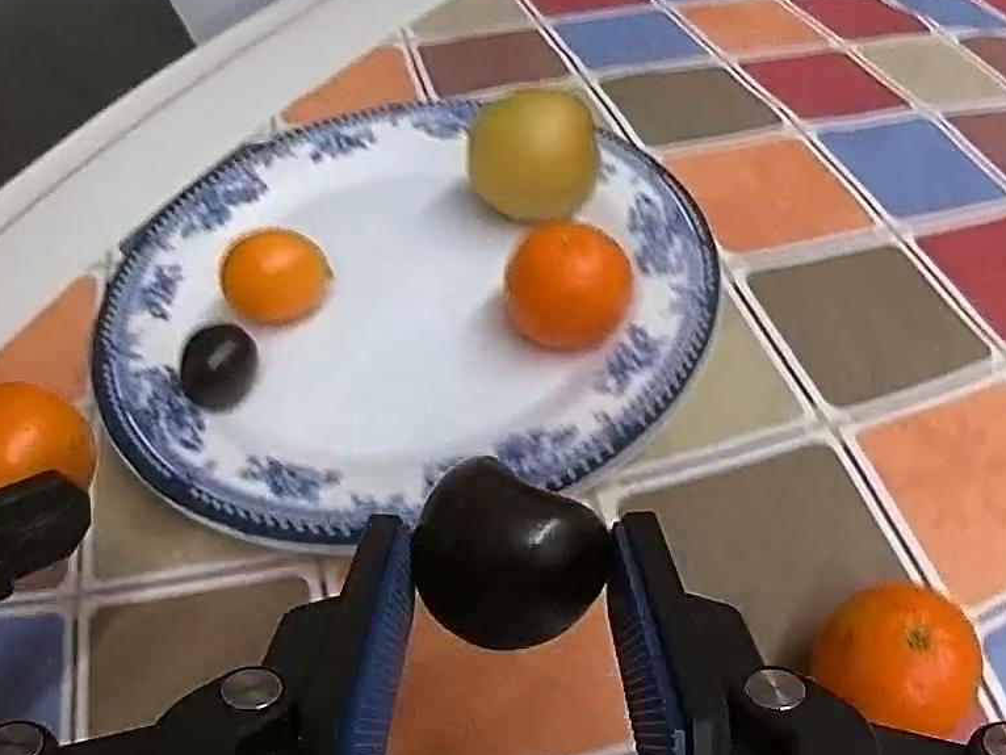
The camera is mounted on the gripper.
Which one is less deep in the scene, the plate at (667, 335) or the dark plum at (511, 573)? The dark plum.
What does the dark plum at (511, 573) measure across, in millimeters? 29 millimeters.
